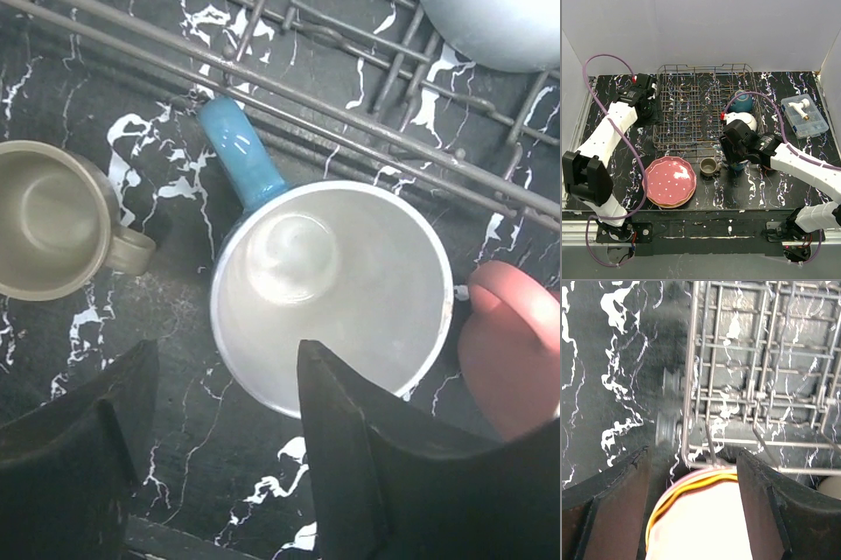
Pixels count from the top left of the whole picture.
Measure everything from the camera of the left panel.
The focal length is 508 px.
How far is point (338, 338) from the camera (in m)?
0.229
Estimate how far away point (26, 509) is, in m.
0.055
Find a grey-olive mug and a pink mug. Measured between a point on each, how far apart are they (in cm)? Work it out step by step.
Grey-olive mug: at (30, 215), depth ≈ 25.0 cm
Pink mug: at (545, 351), depth ≈ 19.7 cm
Offset in the image plane ≈ 23.1 cm
Depth offset = 25.0 - 19.7 = 5.3 cm
Distance = √(offset in the image plane² + depth offset²) = √(23.1² + 5.3²) = 23.7 cm
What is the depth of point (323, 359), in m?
0.121
